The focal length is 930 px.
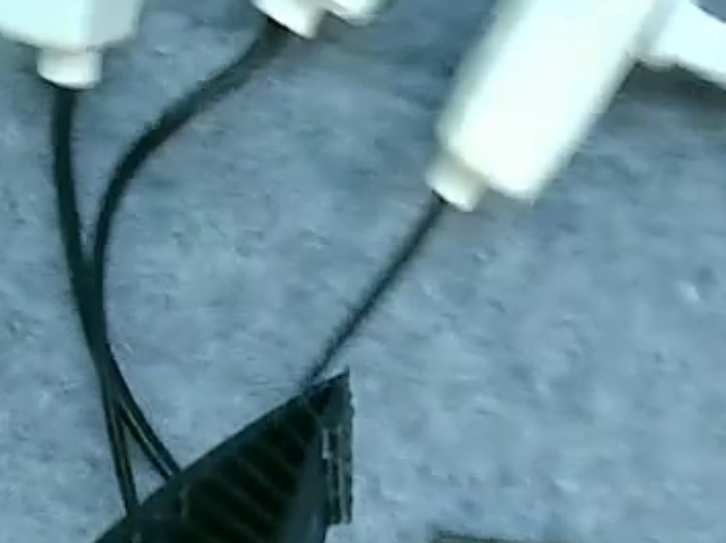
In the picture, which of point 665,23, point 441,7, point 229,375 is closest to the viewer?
point 665,23

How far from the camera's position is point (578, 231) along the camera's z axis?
7.85 inches

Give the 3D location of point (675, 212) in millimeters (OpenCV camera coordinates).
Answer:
(67, -13, 197)

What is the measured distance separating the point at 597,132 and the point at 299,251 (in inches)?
2.72

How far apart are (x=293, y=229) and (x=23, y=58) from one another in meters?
0.066

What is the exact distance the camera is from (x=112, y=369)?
0.699ft

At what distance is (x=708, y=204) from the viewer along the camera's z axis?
19.6 centimetres

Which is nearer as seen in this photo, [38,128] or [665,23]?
[665,23]

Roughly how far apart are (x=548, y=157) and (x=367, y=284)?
2.24 inches

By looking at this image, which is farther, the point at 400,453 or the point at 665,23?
the point at 400,453

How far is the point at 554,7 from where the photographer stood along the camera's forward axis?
15.9cm

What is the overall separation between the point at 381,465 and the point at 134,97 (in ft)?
0.329

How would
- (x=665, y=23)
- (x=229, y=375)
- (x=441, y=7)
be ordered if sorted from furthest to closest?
(x=229, y=375)
(x=441, y=7)
(x=665, y=23)

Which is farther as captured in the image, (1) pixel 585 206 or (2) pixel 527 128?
(1) pixel 585 206

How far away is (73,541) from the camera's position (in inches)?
9.19

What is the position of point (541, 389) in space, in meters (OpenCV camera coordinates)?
(0.041, 0.027, 0.211)

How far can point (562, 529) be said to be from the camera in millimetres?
222

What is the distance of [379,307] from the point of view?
20.8 cm

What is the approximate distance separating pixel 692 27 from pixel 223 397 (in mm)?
129

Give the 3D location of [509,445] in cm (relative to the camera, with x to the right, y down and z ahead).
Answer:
(3.4, 4.1, 21.6)

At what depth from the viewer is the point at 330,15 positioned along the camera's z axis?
19.0 centimetres

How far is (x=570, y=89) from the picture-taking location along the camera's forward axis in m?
0.163

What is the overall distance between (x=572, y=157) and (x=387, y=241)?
4.4 centimetres
